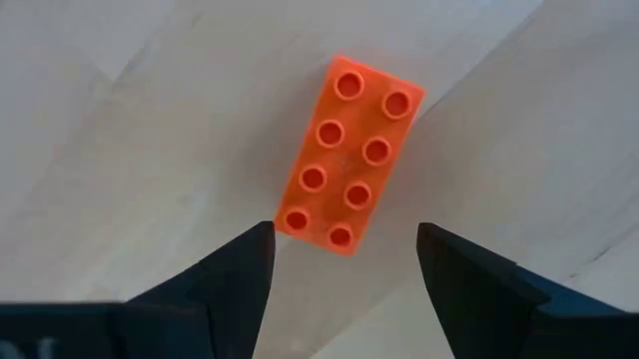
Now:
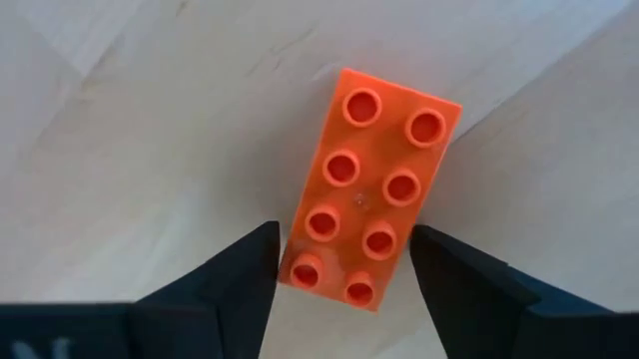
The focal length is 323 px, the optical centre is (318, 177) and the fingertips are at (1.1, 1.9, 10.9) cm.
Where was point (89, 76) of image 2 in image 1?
[117, 81]
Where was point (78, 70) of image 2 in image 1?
[108, 76]
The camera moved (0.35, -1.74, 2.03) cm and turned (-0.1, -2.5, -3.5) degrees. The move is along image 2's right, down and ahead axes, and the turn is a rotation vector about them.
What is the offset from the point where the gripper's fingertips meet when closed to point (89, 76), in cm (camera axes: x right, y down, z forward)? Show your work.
In image 1: (117, 81)
Lens distortion: small
Without the rotation = (117, 81) rotated by (0.1, 2.5, 3.5) degrees = (142, 71)
Shift in x = 142 − 89 = 53 px
Pixels from centre = 142 − 318 = -176 px
Depth = (focal length × move right − pixels from centre × move ahead) / shift = (323 × 0.35 − (-176) × 2.03) / 53 = (113.05 − (-357.28)) / 53 = 470.33 / 53 = 8.9 cm
Right of the camera = (x − centre x) × depth / focal length = (89 − 318) × 8.9 / 323 = -6.3 cm
Down from the camera = (y − centre y) × depth / focal length = (76 − 177) × 8.9 / 323 = -2.8 cm
Offset = (right, down, depth) − fingertips = (-6.3, -2.8, 8.9) − (1.1, 1.9, 10.9) = (-7.4, -4.7, -2.0) cm
Between the fingers? no
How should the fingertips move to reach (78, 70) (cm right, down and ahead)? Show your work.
In image 1: (108, 76)
Lens distortion: small
Without the rotation = (108, 76) rotated by (0.1, 2.5, 3.5) degrees = (134, 66)
Shift in x = 134 − 78 = 56 px
Pixels from centre = 134 − 318 = -184 px
Depth = (focal length × move right − pixels from centre × move ahead) / shift = (323 × 0.35 − (-184) × 2.03) / 56 = (113.05 − (-373.52)) / 56 = 486.57 / 56 = 8.7 cm
Right of the camera = (x − centre x) × depth / focal length = (78 − 318) × 8.7 / 323 = -6.5 cm
Down from the camera = (y − centre y) × depth / focal length = (70 − 177) × 8.7 / 323 = -2.9 cm
Offset = (right, down, depth) − fingertips = (-6.5, -2.9, 8.7) − (1.1, 1.9, 10.9) = (-7.6, -4.8, -2.2) cm
Between the fingers? no
